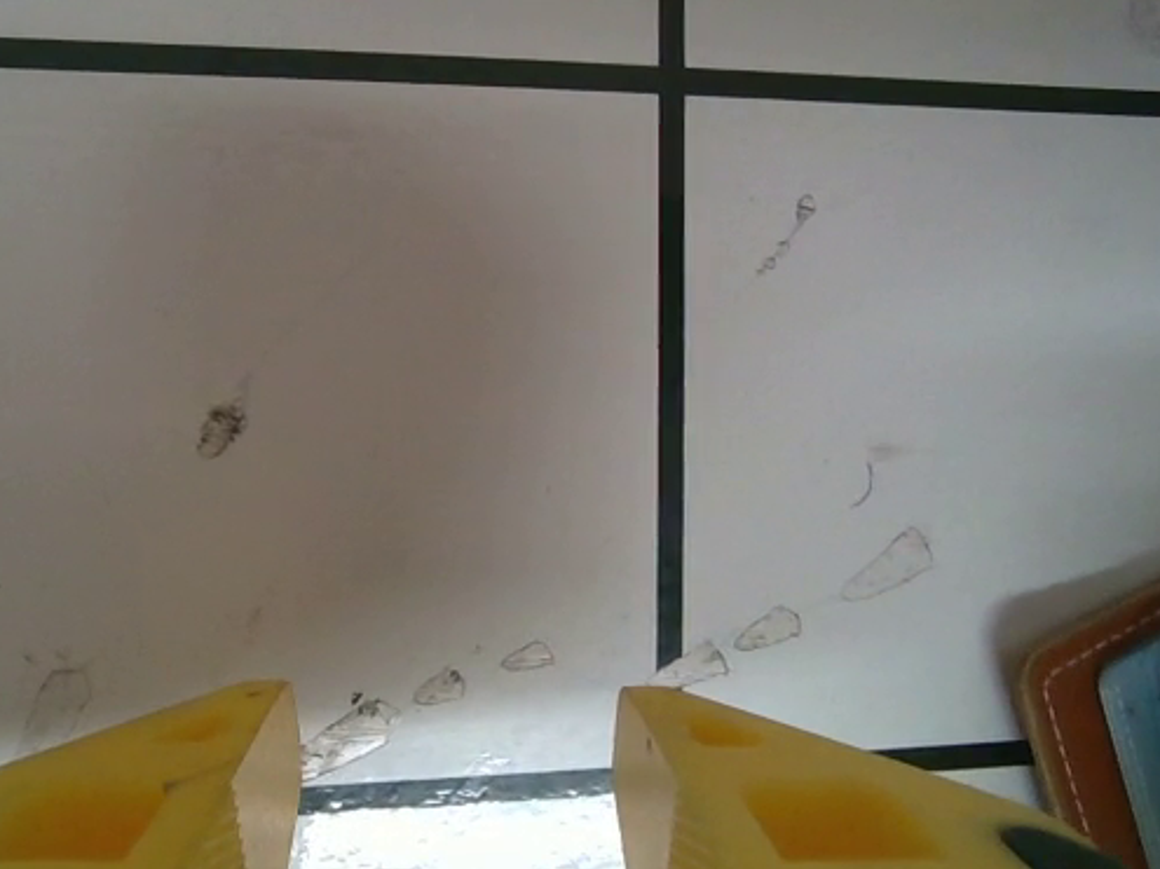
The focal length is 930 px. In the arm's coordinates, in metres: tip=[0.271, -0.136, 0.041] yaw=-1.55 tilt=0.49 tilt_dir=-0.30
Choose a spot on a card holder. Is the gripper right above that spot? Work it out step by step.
Card holder: pixel (1083, 701)
Where the gripper would land: (413, 640)
Gap right in the image ≈ 0.097 m
Gap up in the image ≈ -0.011 m
Image right, in the arm's axes = (cos(yaw), sin(yaw)) = (cos(-1.55), sin(-1.55)) = (0.021, -1.000)
Image up, in the arm's axes = (-sin(yaw), cos(yaw)) = (1.000, 0.021)
Move = gap right * image right + gap up * image up = 0.097 * (0.021, -1.000) + (-0.011) * (1.000, 0.021) = (-0.009, -0.097) m
New position = tip + move = (0.271, -0.136) + (-0.009, -0.097) = (0.262, -0.233) m
Length of the move = sqrt((-0.009)^2 + (-0.097)^2) = 0.097 m
Lined up (within 0.02 m)? 0.097 >= 0.02, so no
